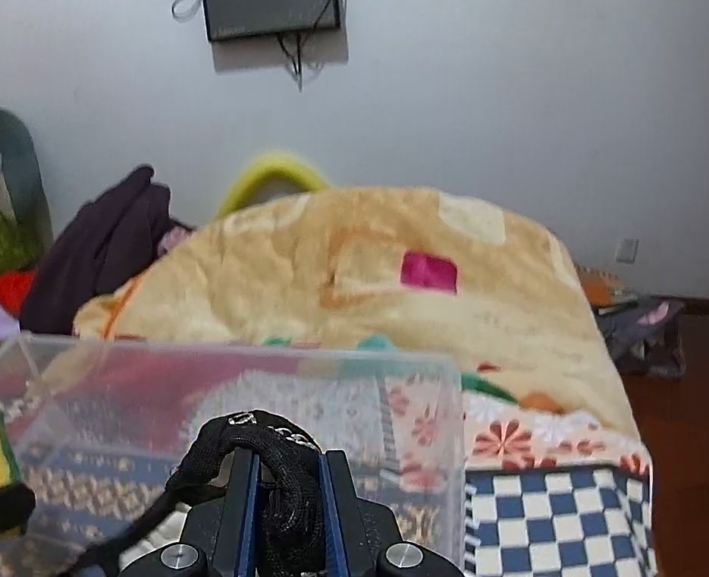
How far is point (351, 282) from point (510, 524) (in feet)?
1.596

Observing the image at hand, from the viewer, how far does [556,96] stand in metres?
1.355

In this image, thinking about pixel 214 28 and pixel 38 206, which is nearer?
pixel 214 28

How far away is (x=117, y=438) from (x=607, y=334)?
136.1 cm

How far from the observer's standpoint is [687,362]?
1368 mm

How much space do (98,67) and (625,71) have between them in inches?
70.22

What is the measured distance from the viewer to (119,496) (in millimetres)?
219

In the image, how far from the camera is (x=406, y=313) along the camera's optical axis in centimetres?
57.2

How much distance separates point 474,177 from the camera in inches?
59.08

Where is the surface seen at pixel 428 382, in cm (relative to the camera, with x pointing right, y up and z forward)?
(3.4, -4.1, 20.6)

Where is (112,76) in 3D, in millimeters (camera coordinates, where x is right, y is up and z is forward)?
(-786, 762, 1341)

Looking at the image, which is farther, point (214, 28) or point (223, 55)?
point (223, 55)

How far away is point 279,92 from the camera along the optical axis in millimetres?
1391

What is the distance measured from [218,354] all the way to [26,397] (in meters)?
0.142

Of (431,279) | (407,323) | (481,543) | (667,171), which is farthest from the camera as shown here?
(667,171)

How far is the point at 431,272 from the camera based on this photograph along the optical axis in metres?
0.682

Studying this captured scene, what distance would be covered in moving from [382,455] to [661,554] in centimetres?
101.5

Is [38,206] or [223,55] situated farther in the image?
[38,206]

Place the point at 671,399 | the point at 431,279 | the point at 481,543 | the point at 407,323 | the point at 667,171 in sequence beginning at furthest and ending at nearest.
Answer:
the point at 667,171 > the point at 671,399 > the point at 431,279 > the point at 407,323 > the point at 481,543

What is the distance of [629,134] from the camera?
4.540 feet

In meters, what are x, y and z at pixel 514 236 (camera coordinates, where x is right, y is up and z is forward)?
(0.270, 0.092, 0.757)

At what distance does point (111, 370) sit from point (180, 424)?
5.0cm

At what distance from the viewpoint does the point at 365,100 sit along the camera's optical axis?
4.594 feet
